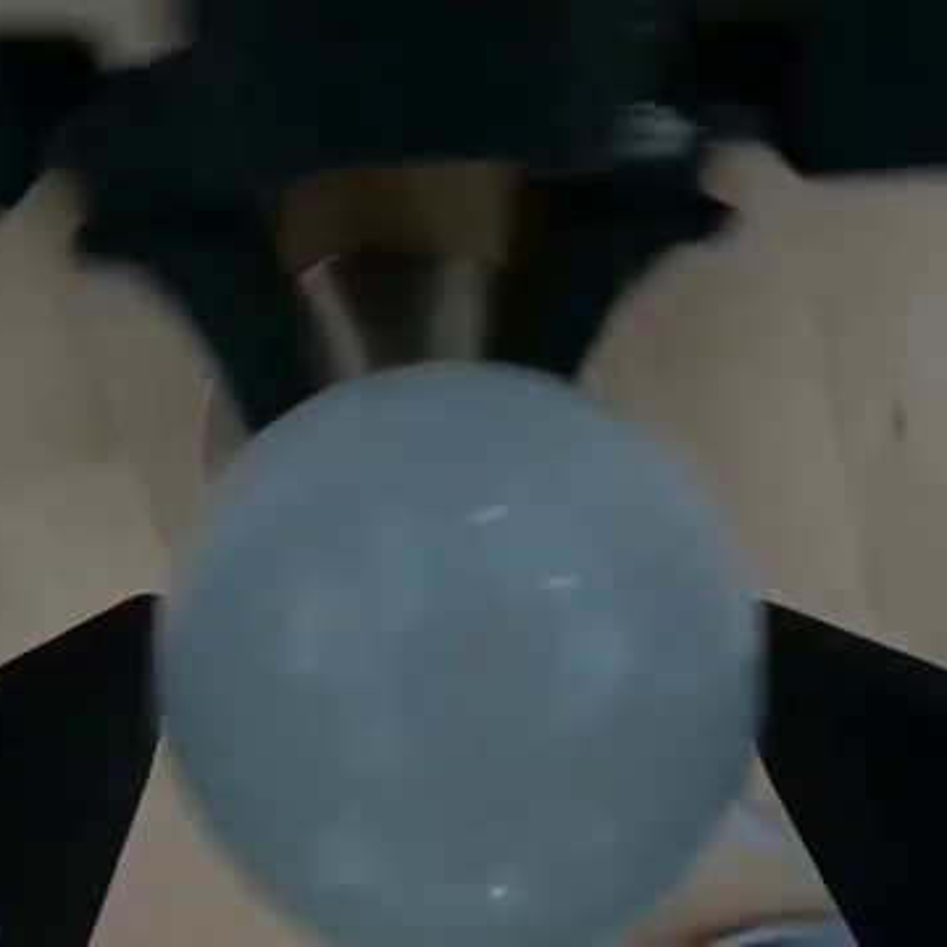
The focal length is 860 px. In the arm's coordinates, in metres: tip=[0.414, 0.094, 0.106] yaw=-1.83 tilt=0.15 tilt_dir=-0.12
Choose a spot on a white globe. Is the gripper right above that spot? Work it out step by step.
White globe: pixel (461, 656)
Spot straight below the gripper: (448, 623)
Error right in the picture ≈ 0.000 m
Error up in the picture ≈ 0.004 m
Picture right, in the arm's axes = (cos(yaw), sin(yaw)) = (cos(-1.83), sin(-1.83)) = (-0.256, -0.967)
Picture up, in the arm's axes = (-sin(yaw), cos(yaw)) = (0.967, -0.256)
Move = error right · picture right + error up · picture up = 0.000 · (-0.256, -0.967) + 0.004 · (0.967, -0.256) = (0.004, -0.001) m
Goal = tip + move = (0.414, 0.094) + (0.004, -0.001) = (0.418, 0.093) m
Length of the move = √(0.004² + (-0.001)²) = 0.004 m
Lined up (within 0.02 m)? 0.004 < 0.02, so yes
